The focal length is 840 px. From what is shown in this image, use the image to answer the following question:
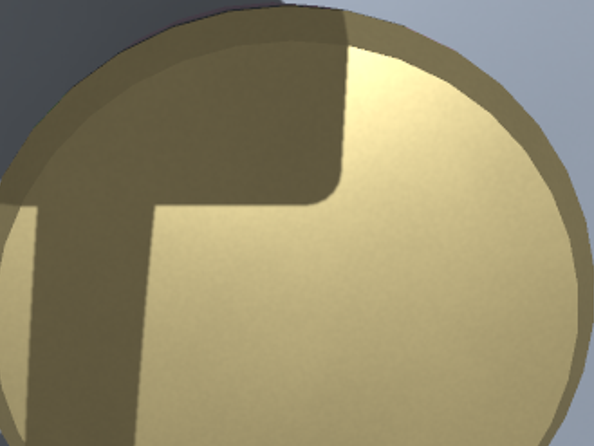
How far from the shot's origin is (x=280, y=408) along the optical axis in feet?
0.374

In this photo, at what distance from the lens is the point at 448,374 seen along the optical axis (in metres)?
0.115

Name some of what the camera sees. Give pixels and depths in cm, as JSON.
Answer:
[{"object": "can", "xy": [282, 298], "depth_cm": 11.0}]

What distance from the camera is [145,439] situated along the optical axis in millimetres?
113

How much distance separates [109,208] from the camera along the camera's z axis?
0.104 m

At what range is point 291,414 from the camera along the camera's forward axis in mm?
114

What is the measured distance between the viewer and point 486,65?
0.140 meters

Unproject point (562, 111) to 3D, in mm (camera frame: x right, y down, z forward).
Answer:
(44, -19, 143)

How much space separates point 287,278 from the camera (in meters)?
0.109

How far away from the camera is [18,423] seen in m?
0.111
